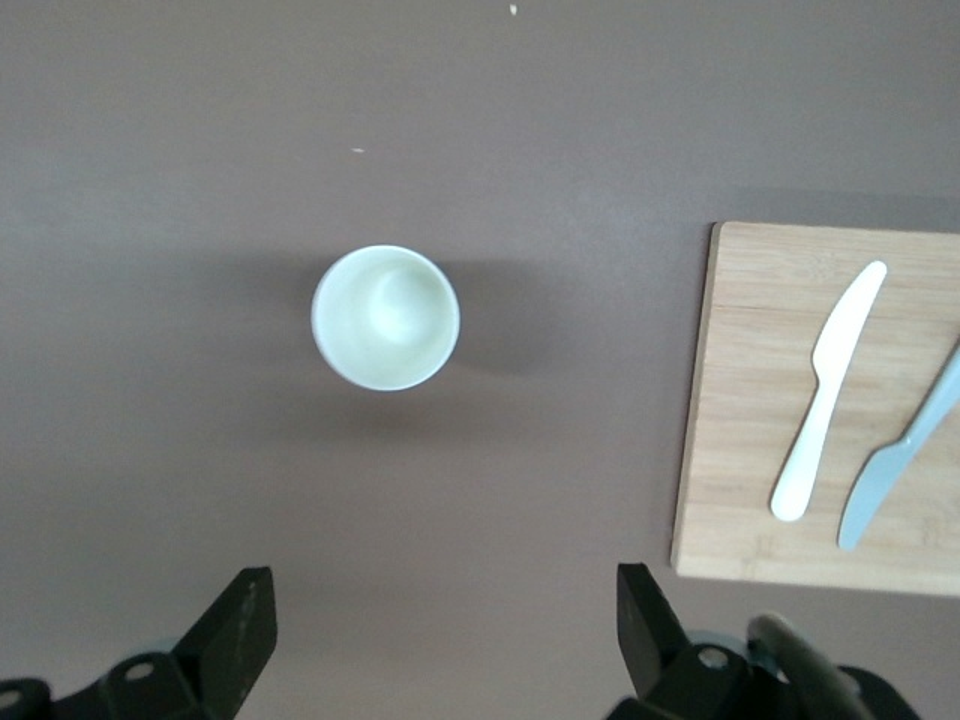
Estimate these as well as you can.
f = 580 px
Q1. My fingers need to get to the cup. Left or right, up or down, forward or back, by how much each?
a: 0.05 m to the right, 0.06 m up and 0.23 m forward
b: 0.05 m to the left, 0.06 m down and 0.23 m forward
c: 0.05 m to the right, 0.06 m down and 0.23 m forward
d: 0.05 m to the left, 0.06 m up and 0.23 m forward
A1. d: 0.05 m to the left, 0.06 m up and 0.23 m forward

